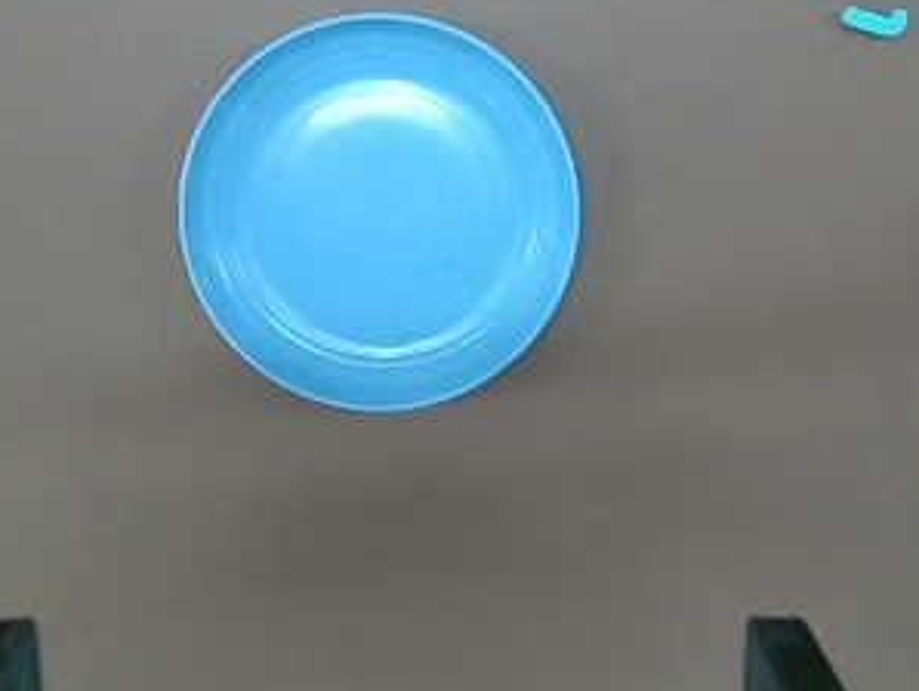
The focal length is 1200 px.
The breadth of the blue plate near x=377, y=177 is about 19.7 cm.
The scene depth at the blue plate near x=377, y=177 is 60.6 cm.
